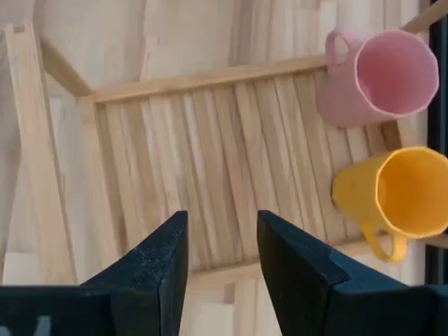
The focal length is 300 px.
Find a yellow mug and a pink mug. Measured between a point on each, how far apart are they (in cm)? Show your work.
Yellow mug: pixel (398, 189), depth ~ 33.8 cm
Pink mug: pixel (381, 87), depth ~ 35.7 cm
Offset in the image plane ~ 12.1 cm
Depth offset = 35.7 - 33.8 = 1.9 cm
Total distance = sqrt(offset in the image plane**2 + depth offset**2) = sqrt(12.1**2 + 1.9**2) = 12.2 cm
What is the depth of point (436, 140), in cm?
39.8
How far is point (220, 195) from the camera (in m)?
0.379
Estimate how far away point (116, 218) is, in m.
0.366
